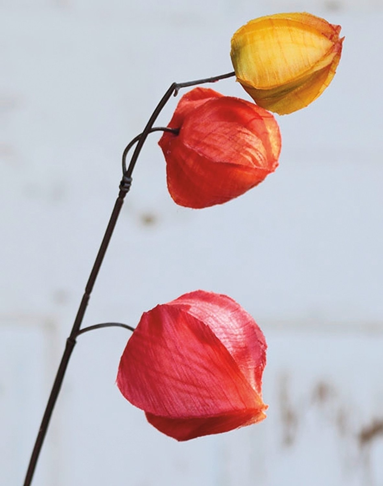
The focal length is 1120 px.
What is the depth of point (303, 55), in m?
0.40
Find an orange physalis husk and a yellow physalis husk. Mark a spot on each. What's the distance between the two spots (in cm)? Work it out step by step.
Orange physalis husk: pixel (196, 366), depth ≈ 40.0 cm
Yellow physalis husk: pixel (285, 60), depth ≈ 39.8 cm
Offset in the image plane ≈ 11.4 cm
Depth offset = 40.0 − 39.8 = 0.2 cm
Total distance = √(offset in the image plane² + depth offset²) = √(11.4² + 0.2²) = 11.4 cm
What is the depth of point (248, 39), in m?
0.40
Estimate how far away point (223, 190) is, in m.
0.42
